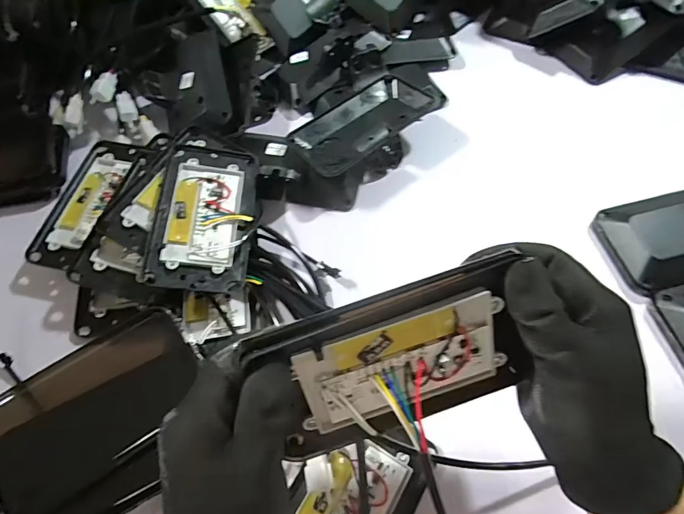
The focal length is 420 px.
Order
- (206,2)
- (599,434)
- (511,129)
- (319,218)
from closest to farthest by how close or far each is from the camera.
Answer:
1. (599,434)
2. (319,218)
3. (511,129)
4. (206,2)

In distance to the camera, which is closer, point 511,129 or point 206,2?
point 511,129

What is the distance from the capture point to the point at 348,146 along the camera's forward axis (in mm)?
462

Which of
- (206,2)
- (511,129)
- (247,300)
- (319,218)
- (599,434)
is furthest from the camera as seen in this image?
(206,2)

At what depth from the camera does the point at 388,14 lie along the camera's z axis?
53.1 centimetres

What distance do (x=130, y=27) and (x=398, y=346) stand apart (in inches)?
21.06

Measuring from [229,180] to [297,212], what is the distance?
0.077 metres

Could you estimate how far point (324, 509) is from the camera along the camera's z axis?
1.044 feet

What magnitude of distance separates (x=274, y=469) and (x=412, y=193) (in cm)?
33.7

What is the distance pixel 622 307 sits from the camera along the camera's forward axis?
22.6 cm

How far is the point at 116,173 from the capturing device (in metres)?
0.452

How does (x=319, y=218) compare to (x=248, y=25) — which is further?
(x=248, y=25)

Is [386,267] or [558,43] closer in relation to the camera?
[386,267]

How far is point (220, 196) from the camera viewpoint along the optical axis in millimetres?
415

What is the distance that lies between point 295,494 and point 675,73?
0.641 meters

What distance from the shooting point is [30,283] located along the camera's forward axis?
42.5 centimetres

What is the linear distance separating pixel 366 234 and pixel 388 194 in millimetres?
56

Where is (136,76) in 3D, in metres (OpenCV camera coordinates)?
(-0.243, -0.212, 0.495)

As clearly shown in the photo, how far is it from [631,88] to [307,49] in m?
0.401

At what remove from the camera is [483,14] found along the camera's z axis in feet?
1.938

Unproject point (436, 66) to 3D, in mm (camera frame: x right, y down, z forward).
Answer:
(125, -251, 558)

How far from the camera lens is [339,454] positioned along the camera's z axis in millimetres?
335

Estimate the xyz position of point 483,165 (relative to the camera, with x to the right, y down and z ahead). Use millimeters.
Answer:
(162, -105, 485)
